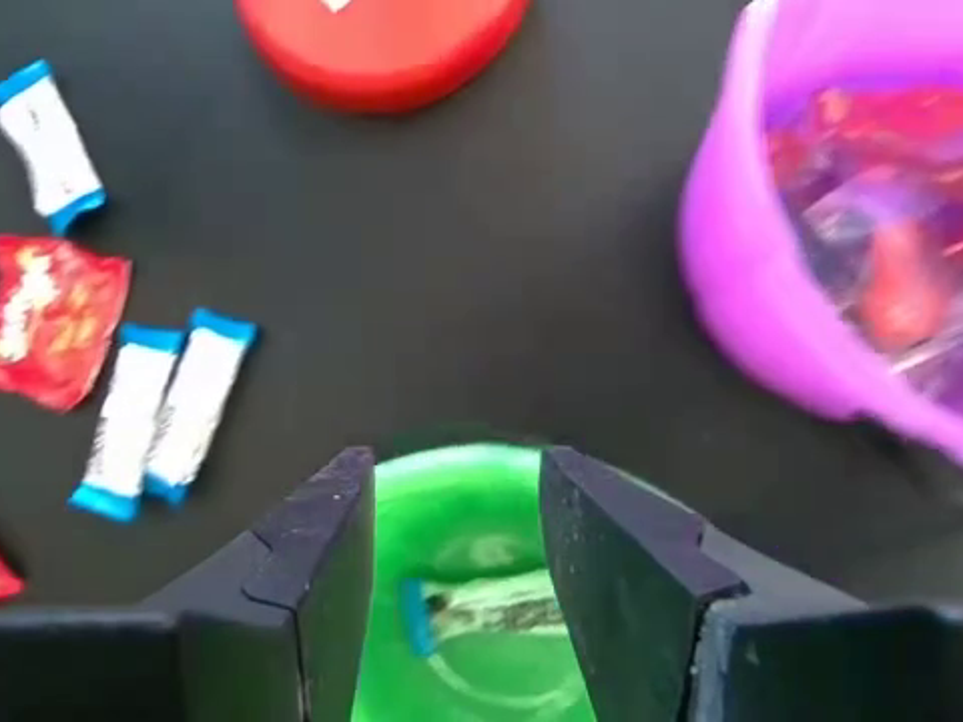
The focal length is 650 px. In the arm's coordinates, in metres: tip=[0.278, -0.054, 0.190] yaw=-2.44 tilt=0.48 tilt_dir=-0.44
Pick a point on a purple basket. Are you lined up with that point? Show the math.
Purple basket: at (875, 223)
Where the gripper would land: (499, 450)
Offset right in the picture ≈ 0.130 m
Offset up in the picture ≈ 0.078 m
Picture right, in the arm's axes = (cos(yaw), sin(yaw)) = (cos(-2.44), sin(-2.44)) = (-0.764, -0.645)
Picture up, in the arm's axes = (-sin(yaw), cos(yaw)) = (0.645, -0.764)
Move = offset right * picture right + offset up * picture up = 0.130 * (-0.764, -0.645) + 0.078 * (0.645, -0.764) = (-0.049, -0.143) m
Target = tip + move = (0.278, -0.054) + (-0.049, -0.143) = (0.229, -0.197) m
Distance to move = sqrt((-0.049)^2 + (-0.143)^2) = 0.151 m
Lined up (within 0.02 m)? 0.151 >= 0.02, so no
